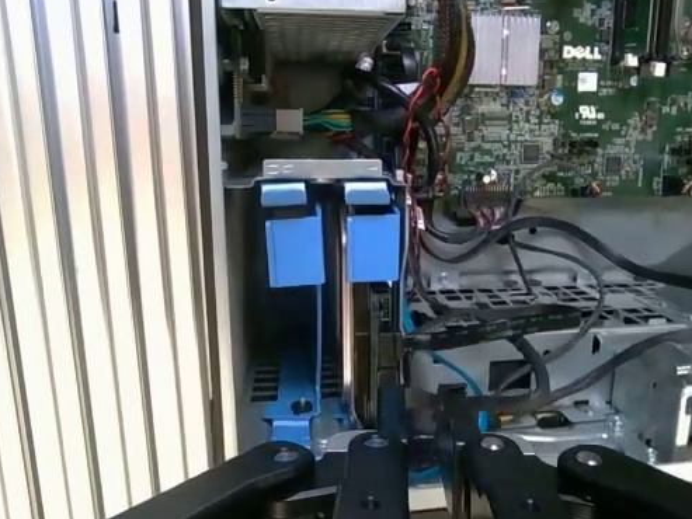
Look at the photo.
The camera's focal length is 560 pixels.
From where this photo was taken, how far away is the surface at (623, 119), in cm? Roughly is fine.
35
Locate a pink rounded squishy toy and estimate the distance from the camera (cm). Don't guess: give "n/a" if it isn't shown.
n/a
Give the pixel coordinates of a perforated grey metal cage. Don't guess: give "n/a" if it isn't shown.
(602, 330)
